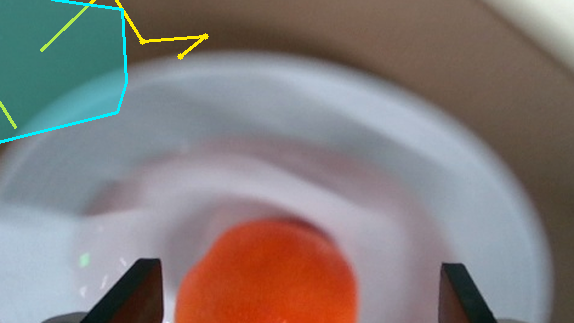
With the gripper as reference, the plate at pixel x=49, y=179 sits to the left.
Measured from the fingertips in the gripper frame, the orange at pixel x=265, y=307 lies 1.2 centimeters to the left, 0.2 centimeters down and 0.9 centimeters back.
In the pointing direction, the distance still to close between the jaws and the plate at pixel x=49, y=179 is 2.5 centimeters.
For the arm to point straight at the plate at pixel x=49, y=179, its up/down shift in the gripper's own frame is 3.3 centimeters up.
